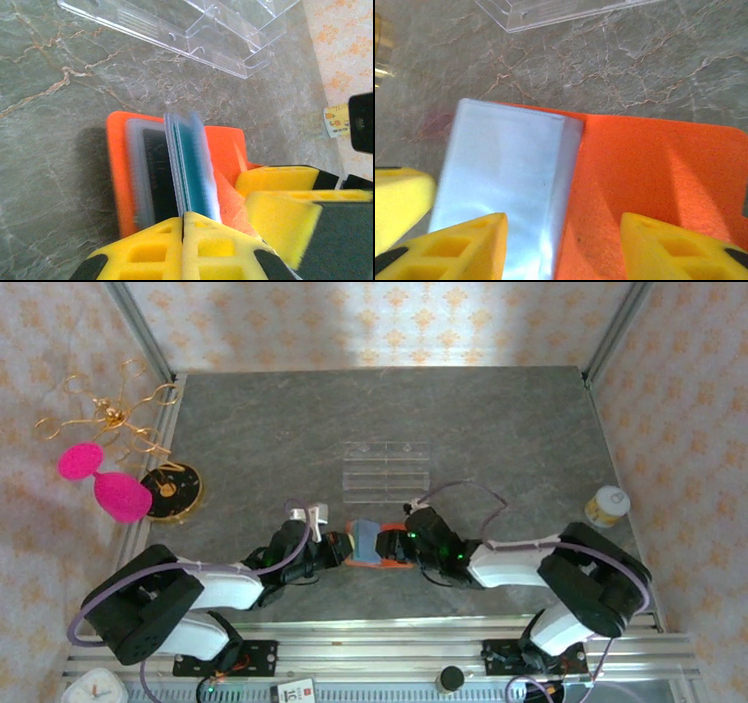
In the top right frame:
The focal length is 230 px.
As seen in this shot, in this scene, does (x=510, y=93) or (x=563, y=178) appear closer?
(x=563, y=178)

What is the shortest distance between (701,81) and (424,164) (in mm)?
236

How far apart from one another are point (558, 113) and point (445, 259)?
3.68 inches

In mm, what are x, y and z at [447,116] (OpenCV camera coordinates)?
(-107, -20, 209)

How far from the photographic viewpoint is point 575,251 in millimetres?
108

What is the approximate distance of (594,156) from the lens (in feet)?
0.369

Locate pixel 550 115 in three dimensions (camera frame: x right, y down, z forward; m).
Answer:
(-0.006, -0.011, 0.107)

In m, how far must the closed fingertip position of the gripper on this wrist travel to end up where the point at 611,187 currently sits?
0.027

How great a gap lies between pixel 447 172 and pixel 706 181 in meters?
0.115

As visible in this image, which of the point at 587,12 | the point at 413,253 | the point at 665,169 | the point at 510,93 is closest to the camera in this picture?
the point at 413,253

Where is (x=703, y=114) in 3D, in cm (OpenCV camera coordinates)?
(5.7, -1.0, 9.3)

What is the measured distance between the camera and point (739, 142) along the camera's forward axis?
0.083m

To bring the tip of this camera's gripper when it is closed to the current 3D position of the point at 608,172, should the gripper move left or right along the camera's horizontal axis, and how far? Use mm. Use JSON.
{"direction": "right", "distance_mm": 20}

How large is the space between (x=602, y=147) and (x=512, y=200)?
5.0 centimetres

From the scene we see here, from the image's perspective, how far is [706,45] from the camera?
96mm

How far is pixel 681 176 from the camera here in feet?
0.295

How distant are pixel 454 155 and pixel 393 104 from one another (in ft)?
0.821

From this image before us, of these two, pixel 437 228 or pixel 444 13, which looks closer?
pixel 437 228

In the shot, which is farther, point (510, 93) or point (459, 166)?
point (510, 93)

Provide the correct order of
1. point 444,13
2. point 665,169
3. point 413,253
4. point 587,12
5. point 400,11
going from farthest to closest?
point 400,11, point 444,13, point 587,12, point 665,169, point 413,253

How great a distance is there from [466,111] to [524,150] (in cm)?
3.6

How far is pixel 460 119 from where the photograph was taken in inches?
4.47

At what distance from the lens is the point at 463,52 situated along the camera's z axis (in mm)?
211

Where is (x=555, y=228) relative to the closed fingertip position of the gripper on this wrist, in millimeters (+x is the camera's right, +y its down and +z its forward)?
(-4, 8, 15)

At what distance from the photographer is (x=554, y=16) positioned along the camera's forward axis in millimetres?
148

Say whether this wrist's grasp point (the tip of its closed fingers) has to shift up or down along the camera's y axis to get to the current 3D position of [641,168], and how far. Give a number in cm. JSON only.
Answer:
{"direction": "up", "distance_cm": 2.2}

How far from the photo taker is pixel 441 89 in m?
0.225
